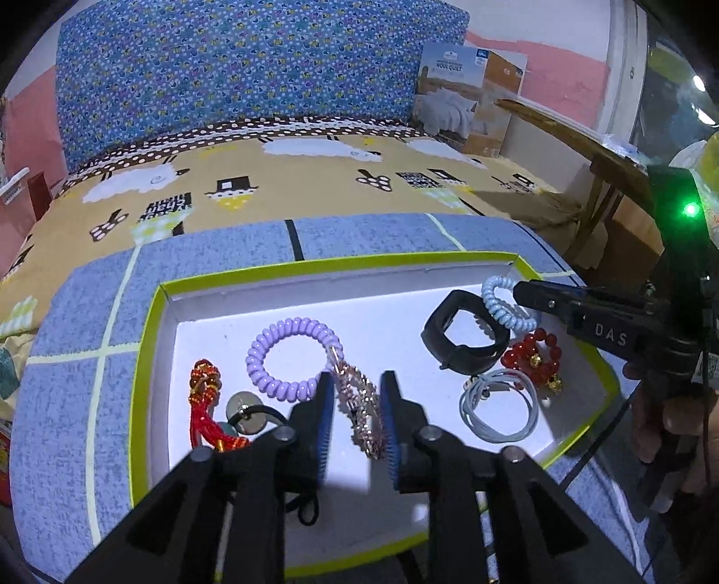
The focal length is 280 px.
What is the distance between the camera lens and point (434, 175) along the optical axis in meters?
0.644

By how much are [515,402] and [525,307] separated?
7.4 cm

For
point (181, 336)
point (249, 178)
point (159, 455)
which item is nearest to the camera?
point (159, 455)

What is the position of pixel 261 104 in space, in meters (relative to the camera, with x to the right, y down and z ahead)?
(-0.388, -0.839, 0.858)

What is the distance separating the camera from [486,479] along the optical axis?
0.203 ft

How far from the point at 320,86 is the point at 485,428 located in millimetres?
1289

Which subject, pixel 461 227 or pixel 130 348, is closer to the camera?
pixel 130 348

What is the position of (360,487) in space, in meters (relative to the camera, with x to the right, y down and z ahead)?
(0.002, 0.081, 0.107)

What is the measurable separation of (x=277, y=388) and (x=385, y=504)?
0.077 metres

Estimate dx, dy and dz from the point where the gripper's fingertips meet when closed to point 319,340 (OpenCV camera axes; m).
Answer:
(-0.021, -0.017, 0.026)

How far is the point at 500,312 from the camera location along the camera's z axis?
168 millimetres

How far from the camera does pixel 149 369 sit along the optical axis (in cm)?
10.7

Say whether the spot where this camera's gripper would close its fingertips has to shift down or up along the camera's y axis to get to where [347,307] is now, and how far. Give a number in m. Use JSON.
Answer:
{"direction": "up", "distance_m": 0.036}

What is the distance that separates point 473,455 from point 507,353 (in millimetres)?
115

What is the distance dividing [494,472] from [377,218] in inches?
9.89

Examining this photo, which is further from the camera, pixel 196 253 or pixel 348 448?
pixel 196 253

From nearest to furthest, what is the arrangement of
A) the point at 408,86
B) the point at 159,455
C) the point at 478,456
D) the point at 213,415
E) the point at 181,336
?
1. the point at 478,456
2. the point at 159,455
3. the point at 213,415
4. the point at 181,336
5. the point at 408,86

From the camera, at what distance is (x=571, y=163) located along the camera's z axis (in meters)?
0.777

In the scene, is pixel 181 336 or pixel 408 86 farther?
pixel 408 86

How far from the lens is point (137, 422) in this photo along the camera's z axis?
0.082 meters

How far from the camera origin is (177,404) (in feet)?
0.389

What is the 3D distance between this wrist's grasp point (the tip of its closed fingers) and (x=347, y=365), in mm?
12

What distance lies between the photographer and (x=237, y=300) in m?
0.159

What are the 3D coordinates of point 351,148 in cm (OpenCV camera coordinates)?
(-1.5, -48.8, 74.4)

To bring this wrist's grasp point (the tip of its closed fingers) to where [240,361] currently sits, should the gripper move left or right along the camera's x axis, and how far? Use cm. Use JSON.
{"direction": "left", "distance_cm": 6.4}

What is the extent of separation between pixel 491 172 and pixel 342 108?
0.710 m

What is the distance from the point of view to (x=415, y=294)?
19.9cm
